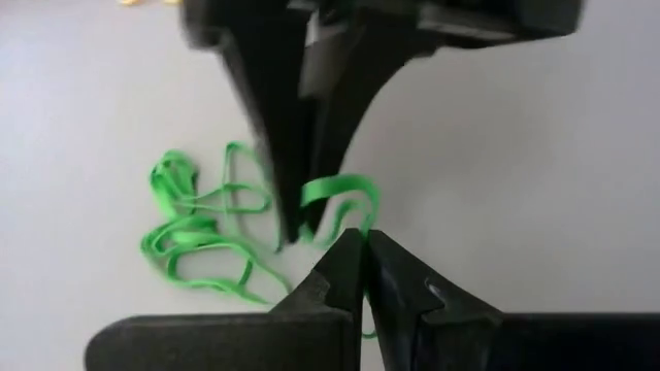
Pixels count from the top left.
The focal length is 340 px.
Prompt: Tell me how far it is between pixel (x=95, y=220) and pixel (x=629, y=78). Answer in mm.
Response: approximately 350 mm

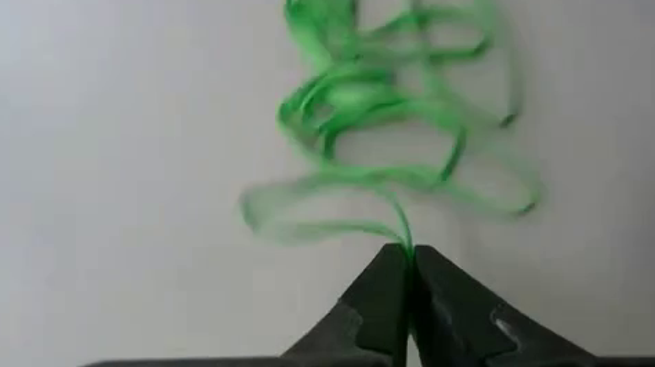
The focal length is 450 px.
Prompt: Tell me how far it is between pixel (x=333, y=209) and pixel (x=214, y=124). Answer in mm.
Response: approximately 67 mm

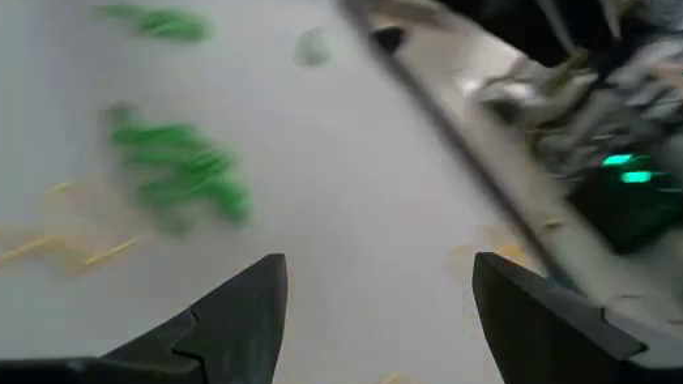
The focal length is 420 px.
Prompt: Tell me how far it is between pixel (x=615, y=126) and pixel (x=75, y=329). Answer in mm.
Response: approximately 3265 mm

